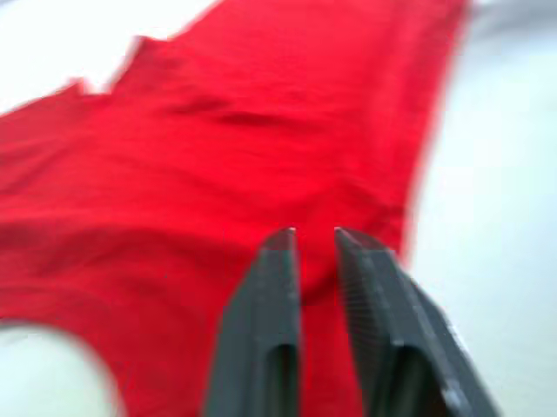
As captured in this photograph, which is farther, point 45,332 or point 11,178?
point 11,178

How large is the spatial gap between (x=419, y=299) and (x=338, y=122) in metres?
0.189

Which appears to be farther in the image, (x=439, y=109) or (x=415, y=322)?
(x=439, y=109)

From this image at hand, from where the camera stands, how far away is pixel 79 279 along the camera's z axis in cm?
19.3

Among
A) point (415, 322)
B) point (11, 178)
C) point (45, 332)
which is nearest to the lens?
point (415, 322)

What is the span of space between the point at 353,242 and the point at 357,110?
0.590 feet

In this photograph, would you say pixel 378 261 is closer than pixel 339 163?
Yes

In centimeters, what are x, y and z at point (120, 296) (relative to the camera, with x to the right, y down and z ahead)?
(-8.6, 4.8, 18.4)

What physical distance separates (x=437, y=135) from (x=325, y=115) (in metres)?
0.076

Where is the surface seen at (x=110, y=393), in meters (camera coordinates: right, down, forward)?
(-0.078, 0.086, 0.157)

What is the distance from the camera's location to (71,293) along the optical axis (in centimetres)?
19.0

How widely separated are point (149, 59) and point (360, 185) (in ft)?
0.804

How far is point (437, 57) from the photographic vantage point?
265 millimetres

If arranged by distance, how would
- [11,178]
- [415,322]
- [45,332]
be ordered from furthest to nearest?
[11,178] → [45,332] → [415,322]

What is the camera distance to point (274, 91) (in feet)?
0.876

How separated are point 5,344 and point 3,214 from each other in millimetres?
92

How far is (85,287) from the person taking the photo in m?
0.190

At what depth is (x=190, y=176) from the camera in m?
0.225

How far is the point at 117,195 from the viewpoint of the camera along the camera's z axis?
227 mm

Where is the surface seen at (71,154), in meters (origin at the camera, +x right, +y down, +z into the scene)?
(-0.161, -0.042, 0.264)

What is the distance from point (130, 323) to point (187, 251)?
47 mm

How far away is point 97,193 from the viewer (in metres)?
0.232

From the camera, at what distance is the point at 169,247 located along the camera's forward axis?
0.191 m
